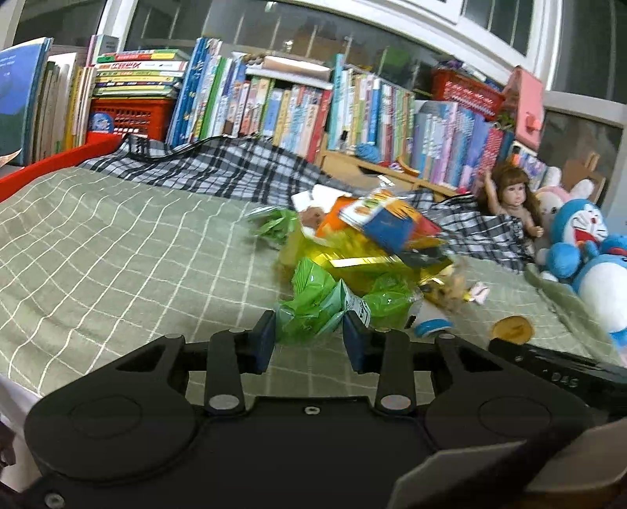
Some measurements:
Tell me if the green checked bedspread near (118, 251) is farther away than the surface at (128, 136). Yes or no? no
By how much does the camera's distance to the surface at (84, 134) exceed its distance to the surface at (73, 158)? roughly 123 mm
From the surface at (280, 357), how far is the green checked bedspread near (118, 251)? roughly 197 mm
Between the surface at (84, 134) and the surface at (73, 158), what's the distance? roughly 198 mm
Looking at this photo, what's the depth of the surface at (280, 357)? roughly 210 mm
